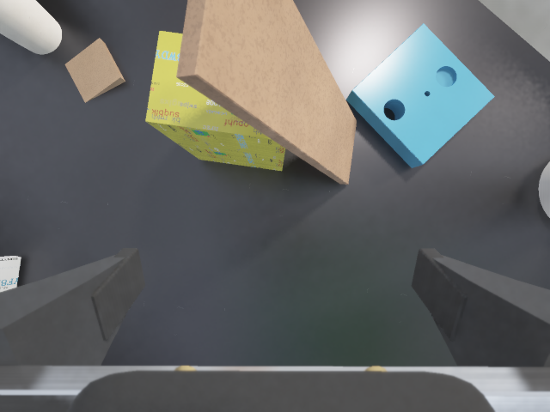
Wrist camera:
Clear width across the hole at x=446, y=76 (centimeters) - 2 centimeters
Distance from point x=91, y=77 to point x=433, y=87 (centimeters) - 36 centimeters
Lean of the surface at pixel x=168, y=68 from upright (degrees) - 90°
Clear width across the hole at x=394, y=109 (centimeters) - 2 centimeters
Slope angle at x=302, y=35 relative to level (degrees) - 63°
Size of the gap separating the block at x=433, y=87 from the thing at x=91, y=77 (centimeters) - 24 centimeters
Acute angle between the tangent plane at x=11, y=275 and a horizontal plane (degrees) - 70°
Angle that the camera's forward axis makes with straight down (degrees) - 1°
